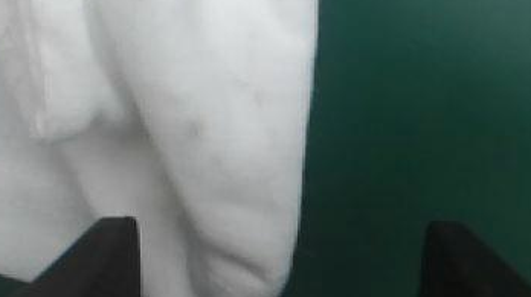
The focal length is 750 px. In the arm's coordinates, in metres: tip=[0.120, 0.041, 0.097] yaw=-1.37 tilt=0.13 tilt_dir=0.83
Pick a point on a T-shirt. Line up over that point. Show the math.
T-shirt: at (197, 128)
Spot straight below the gripper: (280, 268)
Offset right in the picture: about -0.013 m
Offset up in the picture: about 0.025 m
Picture right, in the arm's axes = (cos(yaw), sin(yaw)) = (cos(-1.37), sin(-1.37)) = (0.199, -0.980)
Picture up, in the arm's axes = (-sin(yaw), cos(yaw)) = (0.980, 0.199)
Move = offset right * picture right + offset up * picture up = -0.013 * (0.199, -0.980) + 0.025 * (0.980, 0.199) = (0.022, 0.018) m
New position = tip + move = (0.120, 0.041) + (0.022, 0.018) = (0.142, 0.059) m
Length of the move = sqrt(0.022^2 + 0.018^2) = 0.028 m
Lined up before moving (within 0.02 m)? 0.028 >= 0.02, so no
